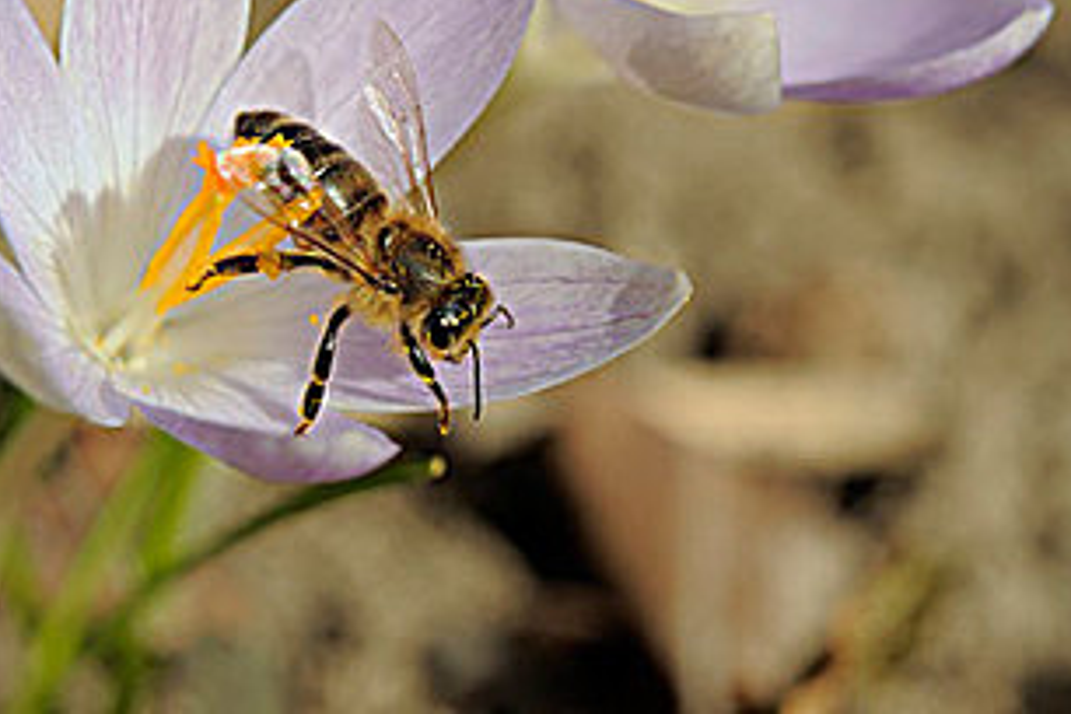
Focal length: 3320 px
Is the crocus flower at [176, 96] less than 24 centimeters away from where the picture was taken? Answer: yes
